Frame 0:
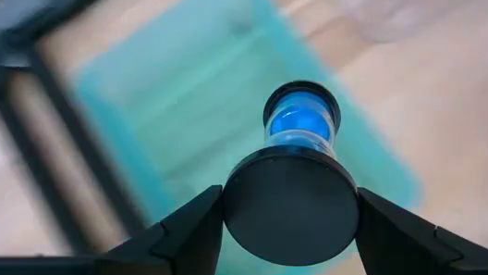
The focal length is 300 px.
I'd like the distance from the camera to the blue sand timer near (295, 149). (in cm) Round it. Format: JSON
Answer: {"estimate_cm": 9}
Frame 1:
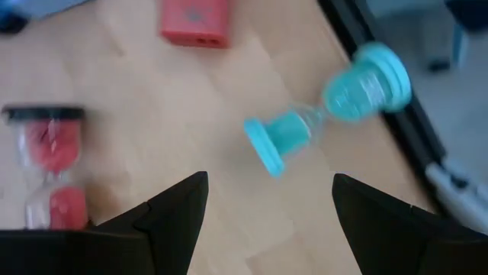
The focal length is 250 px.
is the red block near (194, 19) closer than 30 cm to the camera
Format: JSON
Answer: {"estimate": true}
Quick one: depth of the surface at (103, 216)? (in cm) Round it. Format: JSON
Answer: {"estimate_cm": 20}
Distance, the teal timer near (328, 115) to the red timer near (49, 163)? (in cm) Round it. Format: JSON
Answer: {"estimate_cm": 20}
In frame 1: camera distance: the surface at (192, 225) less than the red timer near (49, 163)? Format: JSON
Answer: {"estimate": true}
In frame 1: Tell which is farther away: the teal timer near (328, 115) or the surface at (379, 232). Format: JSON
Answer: {"estimate": "teal timer near (328, 115)"}
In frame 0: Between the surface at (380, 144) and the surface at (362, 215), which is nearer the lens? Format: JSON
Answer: {"estimate": "surface at (362, 215)"}
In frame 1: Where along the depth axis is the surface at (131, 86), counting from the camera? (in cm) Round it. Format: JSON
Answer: {"estimate_cm": 19}
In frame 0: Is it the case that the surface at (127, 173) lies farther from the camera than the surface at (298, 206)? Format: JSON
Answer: {"estimate": true}
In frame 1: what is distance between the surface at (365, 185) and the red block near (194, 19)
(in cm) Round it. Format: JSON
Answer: {"estimate_cm": 14}
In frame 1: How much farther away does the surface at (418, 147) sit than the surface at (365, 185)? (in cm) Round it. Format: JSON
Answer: {"estimate_cm": 9}
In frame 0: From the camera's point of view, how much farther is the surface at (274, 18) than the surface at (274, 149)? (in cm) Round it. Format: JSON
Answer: {"estimate_cm": 24}
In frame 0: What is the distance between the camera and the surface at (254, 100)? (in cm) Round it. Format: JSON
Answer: {"estimate_cm": 32}
